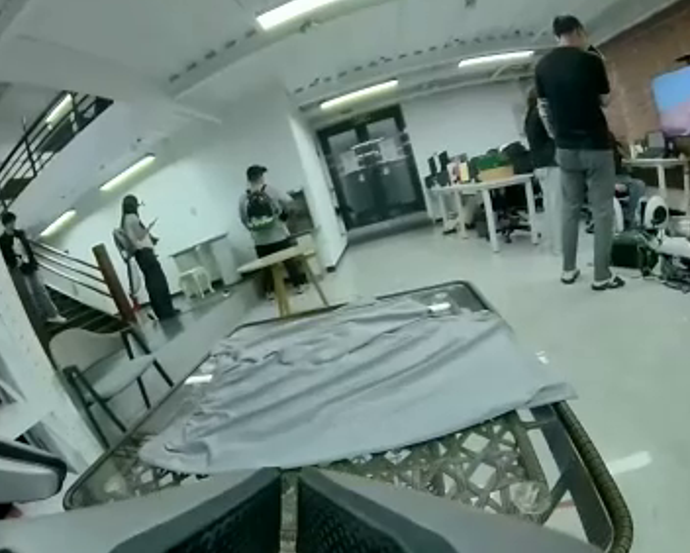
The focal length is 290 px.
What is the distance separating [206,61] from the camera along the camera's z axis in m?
2.714

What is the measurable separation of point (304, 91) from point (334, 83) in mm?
487

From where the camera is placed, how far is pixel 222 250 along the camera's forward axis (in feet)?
13.620

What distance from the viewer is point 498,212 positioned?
12.502ft

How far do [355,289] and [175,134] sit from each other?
3.814 meters

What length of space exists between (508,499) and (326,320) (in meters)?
0.492

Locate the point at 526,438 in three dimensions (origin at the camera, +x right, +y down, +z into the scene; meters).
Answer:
(0.182, 0.147, 0.246)

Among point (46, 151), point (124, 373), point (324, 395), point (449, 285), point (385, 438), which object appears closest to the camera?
point (385, 438)

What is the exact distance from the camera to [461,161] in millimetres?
3961

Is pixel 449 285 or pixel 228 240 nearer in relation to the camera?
pixel 449 285

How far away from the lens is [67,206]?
4.160 meters

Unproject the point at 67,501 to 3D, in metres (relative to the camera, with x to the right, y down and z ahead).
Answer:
(-0.367, 0.295, 0.218)

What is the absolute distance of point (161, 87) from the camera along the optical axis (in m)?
2.728

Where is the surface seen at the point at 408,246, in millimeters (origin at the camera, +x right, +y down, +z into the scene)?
(993, -479, 4712)

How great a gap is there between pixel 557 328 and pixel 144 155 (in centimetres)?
521.8

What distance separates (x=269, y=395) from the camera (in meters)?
0.411

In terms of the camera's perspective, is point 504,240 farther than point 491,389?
Yes

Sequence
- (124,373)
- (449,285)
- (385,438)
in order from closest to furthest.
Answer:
(385,438)
(449,285)
(124,373)

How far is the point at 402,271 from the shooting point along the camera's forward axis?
3.434 meters

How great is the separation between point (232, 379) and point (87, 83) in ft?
10.224

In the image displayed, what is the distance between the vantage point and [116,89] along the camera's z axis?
2155 mm

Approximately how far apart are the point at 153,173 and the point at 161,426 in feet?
16.934
